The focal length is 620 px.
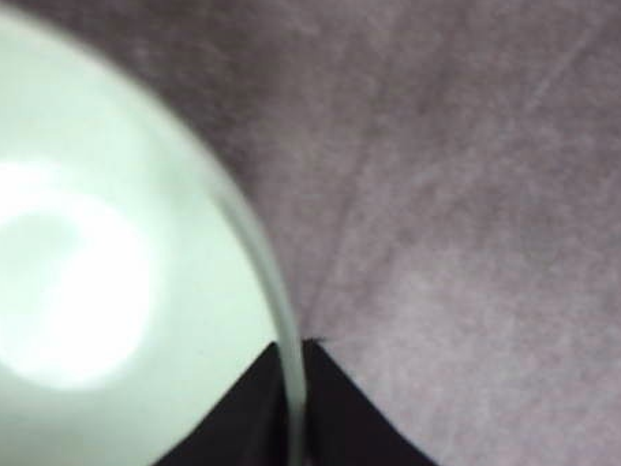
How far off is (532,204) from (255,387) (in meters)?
0.08

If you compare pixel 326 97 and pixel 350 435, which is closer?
pixel 350 435

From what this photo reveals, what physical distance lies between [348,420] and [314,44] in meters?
0.09

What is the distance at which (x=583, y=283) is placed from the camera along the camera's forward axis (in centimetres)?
15.0

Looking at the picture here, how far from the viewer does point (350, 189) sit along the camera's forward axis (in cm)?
14.9

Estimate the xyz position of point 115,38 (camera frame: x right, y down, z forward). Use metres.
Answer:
(-0.046, -0.046, 0.144)

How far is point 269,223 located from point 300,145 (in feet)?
0.07

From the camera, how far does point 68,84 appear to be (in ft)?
0.40

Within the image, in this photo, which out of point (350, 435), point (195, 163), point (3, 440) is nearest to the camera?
point (350, 435)

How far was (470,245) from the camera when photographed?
0.15 m

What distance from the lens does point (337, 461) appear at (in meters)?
0.08

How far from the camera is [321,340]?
0.522 feet

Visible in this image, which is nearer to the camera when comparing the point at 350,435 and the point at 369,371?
the point at 350,435

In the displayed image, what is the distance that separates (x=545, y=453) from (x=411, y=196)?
0.07 meters

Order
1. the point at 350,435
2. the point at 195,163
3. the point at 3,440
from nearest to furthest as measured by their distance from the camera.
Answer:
the point at 350,435
the point at 195,163
the point at 3,440

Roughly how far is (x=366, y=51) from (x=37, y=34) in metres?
0.07

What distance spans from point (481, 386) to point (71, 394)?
0.10 meters

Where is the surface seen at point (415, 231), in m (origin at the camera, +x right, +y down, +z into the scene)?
(0.025, 0.000, 0.150)

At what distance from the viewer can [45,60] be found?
11.8cm

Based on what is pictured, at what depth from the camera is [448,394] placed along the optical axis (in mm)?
160

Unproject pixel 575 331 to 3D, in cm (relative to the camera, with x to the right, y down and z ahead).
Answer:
(6.4, 2.4, 15.3)

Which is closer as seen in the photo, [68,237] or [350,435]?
[350,435]

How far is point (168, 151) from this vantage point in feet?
0.43
